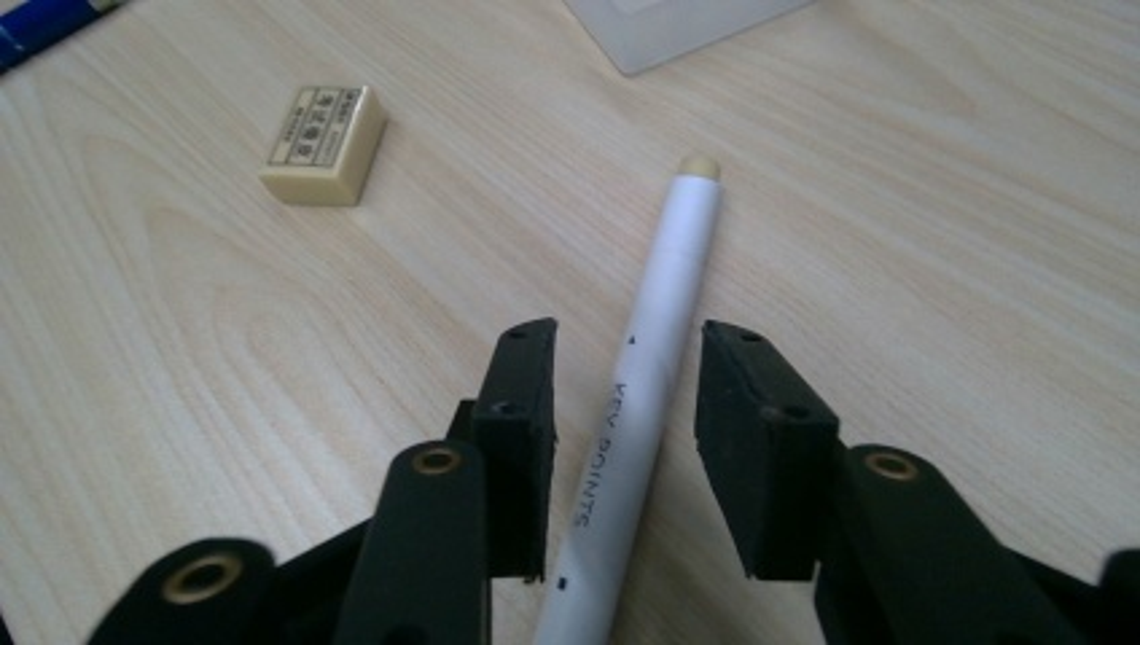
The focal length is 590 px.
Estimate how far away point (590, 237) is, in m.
0.144
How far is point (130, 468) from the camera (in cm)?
12.8
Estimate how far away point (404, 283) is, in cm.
14.3
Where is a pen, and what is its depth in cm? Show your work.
Position in the image: (660, 334)
Edges: (612, 399), (666, 415)
Size in pixels = √((666 - 612)² + (415 - 399)²) = 56 px
True size ≈ 1.1 cm
Depth = focal length · true size / size in pixels = 590 · 1.1 / 56 = 11.6 cm
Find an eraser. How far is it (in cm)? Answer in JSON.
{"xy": [323, 143], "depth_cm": 15.0}
